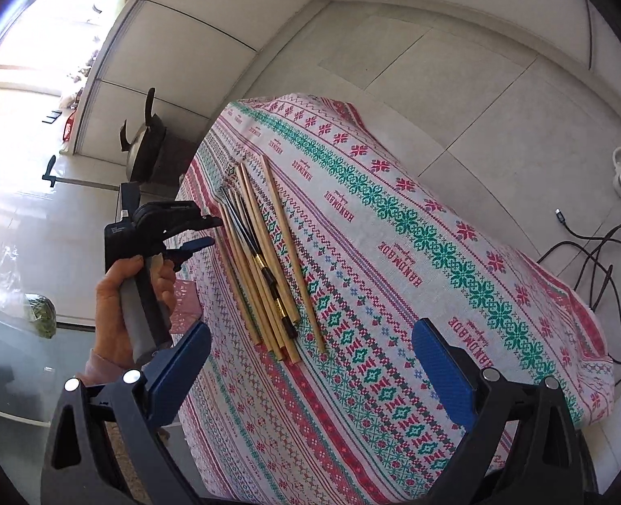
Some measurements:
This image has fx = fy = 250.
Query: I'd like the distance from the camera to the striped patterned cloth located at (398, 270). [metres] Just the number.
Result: 0.159
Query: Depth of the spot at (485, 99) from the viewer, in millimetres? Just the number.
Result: 323
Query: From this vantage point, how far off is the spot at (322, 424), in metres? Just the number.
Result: 0.180
